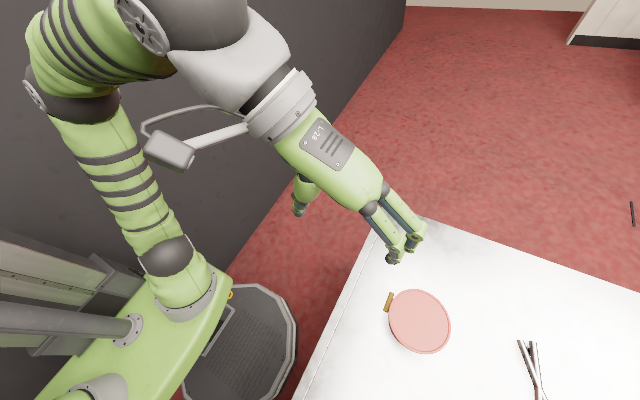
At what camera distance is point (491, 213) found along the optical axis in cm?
171.5

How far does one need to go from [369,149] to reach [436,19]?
2897mm

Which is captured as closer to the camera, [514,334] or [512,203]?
[514,334]

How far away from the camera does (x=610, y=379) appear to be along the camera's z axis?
1.833 feet

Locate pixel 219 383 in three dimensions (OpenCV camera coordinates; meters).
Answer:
(-0.499, 0.912, 1.148)

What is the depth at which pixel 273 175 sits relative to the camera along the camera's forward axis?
1.863 metres

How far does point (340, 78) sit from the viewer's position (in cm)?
230.3

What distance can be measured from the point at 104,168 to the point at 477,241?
3.298 feet

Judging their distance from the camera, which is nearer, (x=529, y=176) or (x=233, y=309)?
(x=233, y=309)

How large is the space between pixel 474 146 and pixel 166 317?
2.458 metres

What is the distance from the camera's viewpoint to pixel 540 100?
7.497ft

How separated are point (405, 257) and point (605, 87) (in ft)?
10.463

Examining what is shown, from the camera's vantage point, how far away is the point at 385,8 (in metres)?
2.687

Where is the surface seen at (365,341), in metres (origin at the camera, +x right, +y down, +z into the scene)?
(0.131, 0.409, 0.667)

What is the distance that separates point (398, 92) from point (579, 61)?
1964 mm

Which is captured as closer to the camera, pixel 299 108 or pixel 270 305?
pixel 299 108

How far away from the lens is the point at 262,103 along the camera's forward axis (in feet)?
0.536

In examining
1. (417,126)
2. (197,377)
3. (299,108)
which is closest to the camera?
(299,108)

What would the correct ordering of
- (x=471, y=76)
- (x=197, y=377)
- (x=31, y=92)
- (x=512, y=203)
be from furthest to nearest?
(x=471, y=76) > (x=512, y=203) > (x=197, y=377) > (x=31, y=92)

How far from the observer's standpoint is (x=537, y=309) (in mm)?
654

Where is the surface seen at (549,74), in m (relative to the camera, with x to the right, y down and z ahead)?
(2.462, -1.346, 2.479)

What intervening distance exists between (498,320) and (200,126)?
1408 mm

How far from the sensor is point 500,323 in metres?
0.648
